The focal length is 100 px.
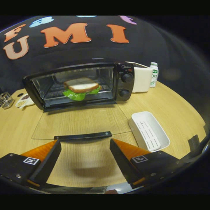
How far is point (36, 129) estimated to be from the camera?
0.273 m

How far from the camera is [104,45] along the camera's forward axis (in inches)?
25.79

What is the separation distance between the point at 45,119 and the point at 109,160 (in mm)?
284

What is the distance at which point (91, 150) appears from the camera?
224mm

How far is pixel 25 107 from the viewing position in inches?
15.00

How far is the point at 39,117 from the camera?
32.3 centimetres

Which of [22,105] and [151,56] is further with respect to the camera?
[151,56]

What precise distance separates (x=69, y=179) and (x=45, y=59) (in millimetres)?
935

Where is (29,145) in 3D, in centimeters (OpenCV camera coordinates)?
(-24.5, 15.8, 21.5)

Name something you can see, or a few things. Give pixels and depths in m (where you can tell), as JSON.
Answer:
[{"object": "toaster oven", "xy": [82, 84]}, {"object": "door handle", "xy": [82, 136], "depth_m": 0.245}, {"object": "small wire basket", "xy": [5, 100]}, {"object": "white box", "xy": [142, 78], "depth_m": 0.403}, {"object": "small white dish", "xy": [23, 101], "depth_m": 0.419}, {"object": "round wooden table", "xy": [12, 131], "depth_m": 0.250}]

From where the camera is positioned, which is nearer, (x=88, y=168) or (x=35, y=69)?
(x=88, y=168)

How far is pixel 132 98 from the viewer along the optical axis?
0.425 m

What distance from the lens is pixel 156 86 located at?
52.9 cm

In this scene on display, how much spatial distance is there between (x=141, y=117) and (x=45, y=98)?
14.53 inches

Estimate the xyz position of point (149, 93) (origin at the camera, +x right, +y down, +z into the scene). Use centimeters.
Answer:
(23.6, -6.7, 45.8)

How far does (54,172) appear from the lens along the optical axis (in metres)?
0.157

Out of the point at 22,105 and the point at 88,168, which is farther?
the point at 22,105

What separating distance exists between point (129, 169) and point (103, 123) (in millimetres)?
238
